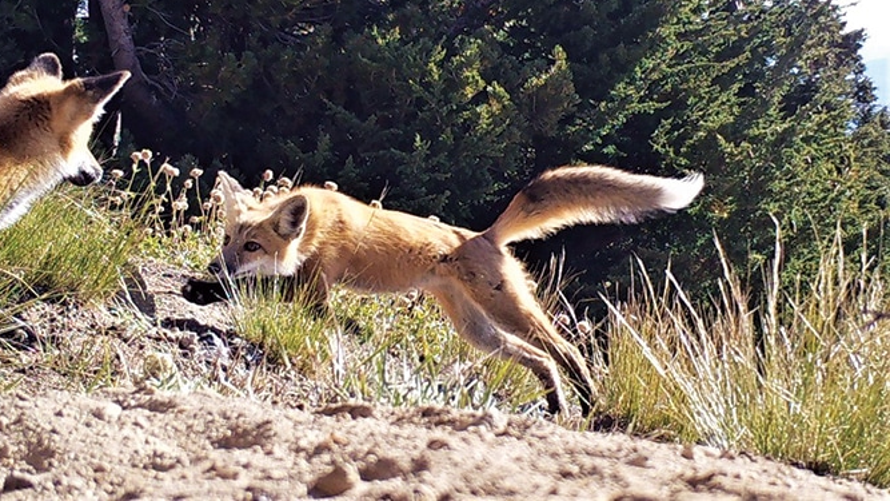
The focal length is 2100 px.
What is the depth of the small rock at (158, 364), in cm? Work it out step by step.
Endpoints: (143, 368), (177, 368)
Physical size ≈ 15.9 cm
Size in pixels = 177 − 143 = 34 px
Depth = focal length × physical size / size in pixels = 2100 × 15.9 / 34 = 982.1 cm
